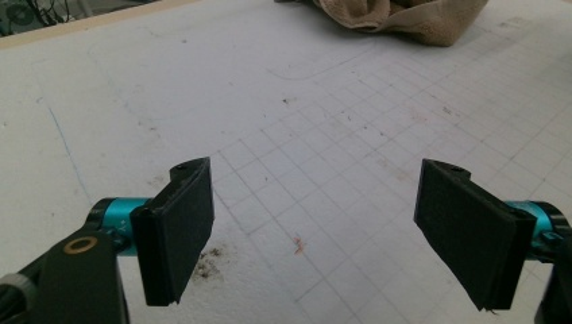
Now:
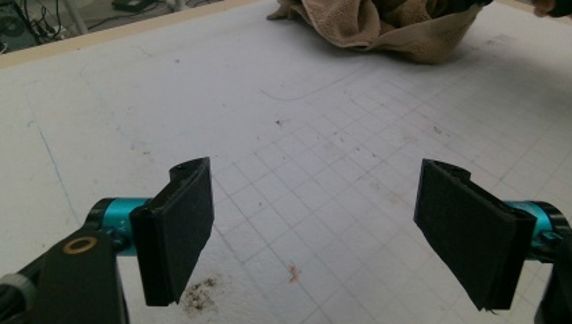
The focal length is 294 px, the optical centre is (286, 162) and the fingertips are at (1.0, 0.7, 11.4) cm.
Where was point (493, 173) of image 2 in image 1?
[503, 153]
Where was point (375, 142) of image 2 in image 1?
[383, 121]
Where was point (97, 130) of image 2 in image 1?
[105, 106]
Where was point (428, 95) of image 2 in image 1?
[438, 76]
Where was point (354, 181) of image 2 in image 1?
[361, 158]
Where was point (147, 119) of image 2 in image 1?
[154, 96]
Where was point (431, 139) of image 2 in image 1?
[441, 119]
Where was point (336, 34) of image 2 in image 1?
[345, 14]
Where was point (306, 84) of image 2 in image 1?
[314, 64]
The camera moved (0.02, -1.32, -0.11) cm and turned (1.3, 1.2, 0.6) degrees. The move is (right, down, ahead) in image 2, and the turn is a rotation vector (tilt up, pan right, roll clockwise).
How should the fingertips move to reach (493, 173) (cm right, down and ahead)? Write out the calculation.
Match in image 1: (503, 153)
Lens distortion: small, but the point shifts too little to triangulate reliably
Depth by eye ≈ 23.6 cm
Right of the camera ≈ 16.8 cm
Down from the camera ≈ 0.9 cm
Offset = (right, down, depth) − fingertips = (16.8, 0.9, 23.6) − (1.0, 0.7, 11.4) = (15.8, 0.2, 12.2) cm
Between the fingers? no
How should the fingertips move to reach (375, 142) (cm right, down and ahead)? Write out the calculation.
Match in image 1: (383, 121)
Lens distortion: small
Corrected for the turn = (383, 121) rotated by (-1.3, -1.2, -0.6) degrees = (376, 127)
Parallax in y = 127 − 142 = -15 px
Pixels from centre = 127 − 162 = -35 px
Depth = (focal length × move down − pixels from centre × move ahead) ÷ parallax = (294 × (-1.32) − (-35) × (-0.11)) ÷ (-15) = (-388.08 − 3.85) ÷ (-15) = -391.93 ÷ (-15) = 26.1 cm
Right of the camera = (x − centre x) × depth ÷ focal length = (375 − 286) × 26.1 ÷ 294 = 7.9 cm
Down from the camera = (y − centre y) × depth ÷ focal length = (142 − 162) × 26.1 ÷ 294 = -1.8 cm
Offset = (right, down, depth) − fingertips = (7.9, -1.8, 26.1) − (1.0, 0.7, 11.4) = (6.9, -2.5, 14.7) cm
Between the fingers? no
